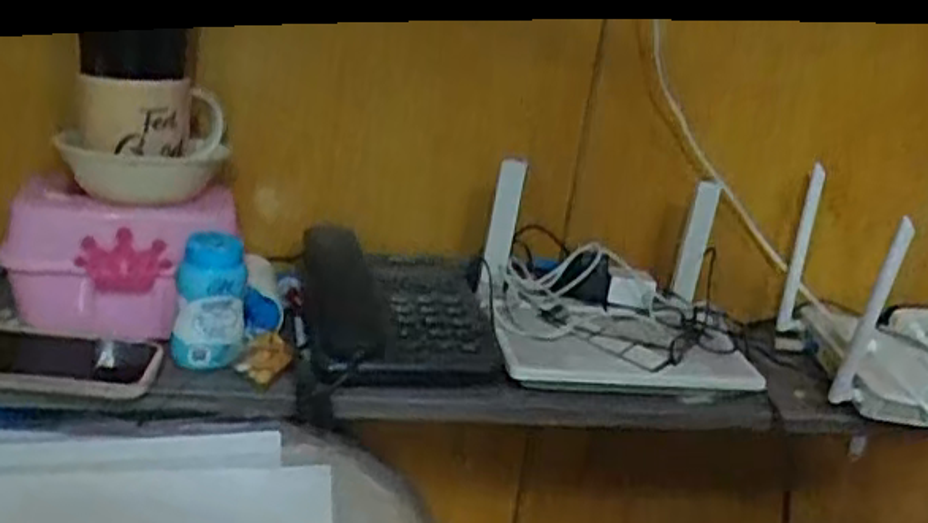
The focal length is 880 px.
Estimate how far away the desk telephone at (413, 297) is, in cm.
74.5
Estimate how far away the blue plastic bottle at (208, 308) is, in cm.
67.1
